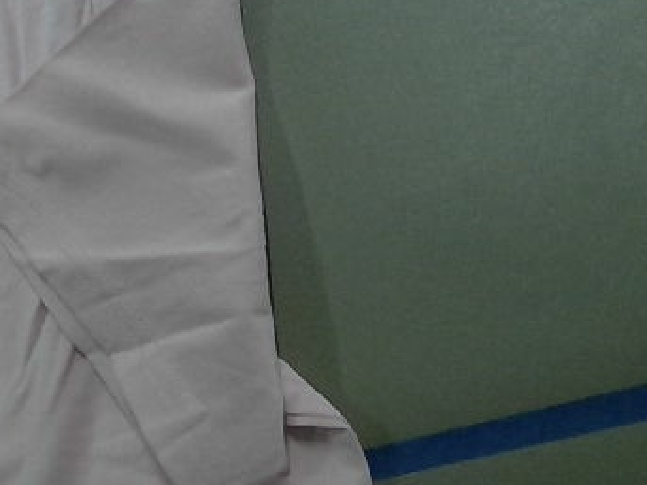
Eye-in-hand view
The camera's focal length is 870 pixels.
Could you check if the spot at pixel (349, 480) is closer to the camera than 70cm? Yep.
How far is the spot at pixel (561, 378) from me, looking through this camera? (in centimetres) 27
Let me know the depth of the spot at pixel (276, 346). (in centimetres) 29
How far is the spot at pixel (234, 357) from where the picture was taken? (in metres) 0.29
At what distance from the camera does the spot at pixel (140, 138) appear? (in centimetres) 32
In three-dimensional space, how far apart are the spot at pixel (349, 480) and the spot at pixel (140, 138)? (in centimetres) 14
